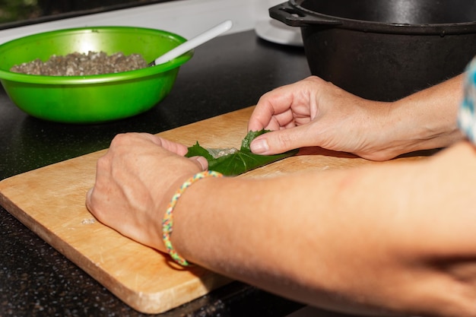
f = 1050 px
Prompt: which one is more distant the beaded bracelet seen at (170, 214) or the green leaf seen at (236, 156)
Response: the green leaf

Prompt: Say which is more distant from the camera: the point at (269, 268) or the white plastic spoon seen at (192, 42).
Response: the white plastic spoon seen at (192, 42)

Prompt: How far into the scene is the point at (12, 134), counting from the camera? Give it in centimetres.
Response: about 105.5 centimetres

Prompt: At what distance from the camera does the point at (411, 236) appear? Give it in centimetres.
Response: about 63.3 centimetres

Prompt: Tell me the distance between the green leaf seen at (236, 156) and the white plastic spoon seen at (192, 42). Give it in centimetres.
Response: about 16.5 centimetres

Prompt: depth of the point at (385, 61)
Give it in centimetres.
Response: about 99.6 centimetres

